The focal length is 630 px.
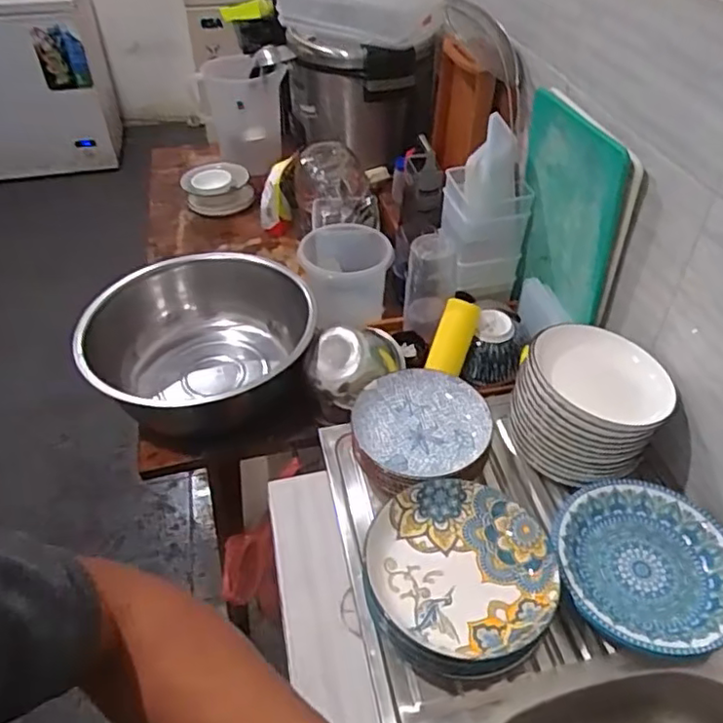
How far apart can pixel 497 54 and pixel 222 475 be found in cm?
95.9

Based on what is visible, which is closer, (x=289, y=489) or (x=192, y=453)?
(x=289, y=489)

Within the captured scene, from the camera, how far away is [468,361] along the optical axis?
3.519ft

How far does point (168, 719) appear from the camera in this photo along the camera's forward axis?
0.404 metres

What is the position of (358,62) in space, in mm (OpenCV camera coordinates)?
(-7, -660, 1353)

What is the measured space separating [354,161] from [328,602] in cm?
94.7

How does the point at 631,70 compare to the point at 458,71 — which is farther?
the point at 458,71

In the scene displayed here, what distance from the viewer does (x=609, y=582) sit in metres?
0.779

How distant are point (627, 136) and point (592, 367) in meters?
0.344

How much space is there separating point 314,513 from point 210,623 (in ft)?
1.433

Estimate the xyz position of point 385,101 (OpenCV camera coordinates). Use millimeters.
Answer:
(56, -606, 1432)

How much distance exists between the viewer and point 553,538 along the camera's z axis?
2.608 feet

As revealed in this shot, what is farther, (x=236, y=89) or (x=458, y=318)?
(x=236, y=89)

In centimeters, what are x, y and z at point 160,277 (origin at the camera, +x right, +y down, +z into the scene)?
(-36.9, -15.6, 116.0)

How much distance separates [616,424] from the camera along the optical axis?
0.787 m

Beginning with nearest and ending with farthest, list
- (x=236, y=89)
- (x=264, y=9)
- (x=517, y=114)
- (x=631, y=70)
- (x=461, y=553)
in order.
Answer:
(x=461, y=553) → (x=631, y=70) → (x=517, y=114) → (x=236, y=89) → (x=264, y=9)

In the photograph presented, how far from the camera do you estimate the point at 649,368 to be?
82.1cm

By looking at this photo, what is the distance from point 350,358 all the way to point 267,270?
287mm

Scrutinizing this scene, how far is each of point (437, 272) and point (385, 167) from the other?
0.572 metres

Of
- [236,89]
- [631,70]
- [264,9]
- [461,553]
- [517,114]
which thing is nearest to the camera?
[461,553]

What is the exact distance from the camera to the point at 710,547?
786 millimetres

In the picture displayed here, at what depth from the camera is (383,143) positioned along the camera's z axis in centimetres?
155.8

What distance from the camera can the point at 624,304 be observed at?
3.093ft
